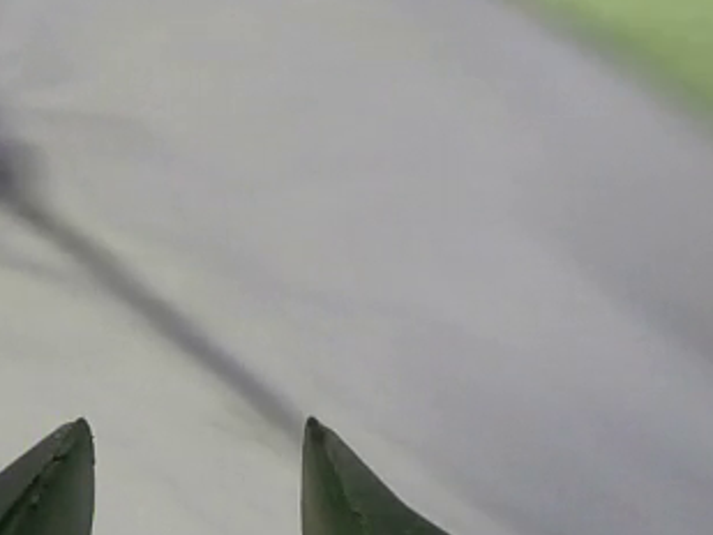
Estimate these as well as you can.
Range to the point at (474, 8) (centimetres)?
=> around 22.6 centimetres
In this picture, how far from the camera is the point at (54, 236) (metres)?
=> around 0.285 metres
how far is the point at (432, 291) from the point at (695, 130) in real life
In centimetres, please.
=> around 7.2 centimetres
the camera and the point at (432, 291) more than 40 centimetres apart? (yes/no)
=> no
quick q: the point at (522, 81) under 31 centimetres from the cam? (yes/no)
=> yes
